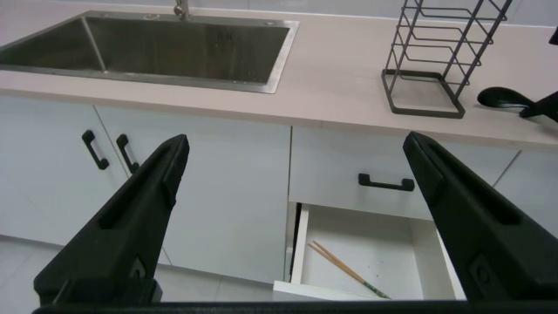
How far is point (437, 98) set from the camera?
50.0 cm

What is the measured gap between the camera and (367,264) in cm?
70.1

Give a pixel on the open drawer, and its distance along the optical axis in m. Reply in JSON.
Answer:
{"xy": [366, 261], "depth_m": 0.706}

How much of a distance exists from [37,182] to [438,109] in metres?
0.94

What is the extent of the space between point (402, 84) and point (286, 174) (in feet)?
0.92

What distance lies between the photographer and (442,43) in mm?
730

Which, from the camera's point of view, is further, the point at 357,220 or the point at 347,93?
the point at 357,220

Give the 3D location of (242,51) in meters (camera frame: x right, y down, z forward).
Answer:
(-0.105, -0.322, 0.844)

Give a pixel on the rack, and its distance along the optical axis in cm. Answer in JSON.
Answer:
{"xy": [432, 52], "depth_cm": 67.7}

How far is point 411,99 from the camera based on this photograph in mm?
493

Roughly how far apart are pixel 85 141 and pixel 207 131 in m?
0.27

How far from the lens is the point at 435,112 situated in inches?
17.99

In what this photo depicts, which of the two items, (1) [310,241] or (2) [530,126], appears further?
(1) [310,241]

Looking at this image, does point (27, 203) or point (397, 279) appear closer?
point (397, 279)

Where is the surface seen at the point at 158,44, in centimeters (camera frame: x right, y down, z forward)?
(-37.0, -36.0, 87.7)

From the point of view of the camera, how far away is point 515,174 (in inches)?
18.75

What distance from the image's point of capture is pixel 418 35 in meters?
0.77

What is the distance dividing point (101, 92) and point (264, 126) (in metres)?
0.30

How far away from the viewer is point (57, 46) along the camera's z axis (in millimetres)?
788

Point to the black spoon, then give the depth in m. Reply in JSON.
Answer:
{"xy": [500, 96], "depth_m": 0.472}
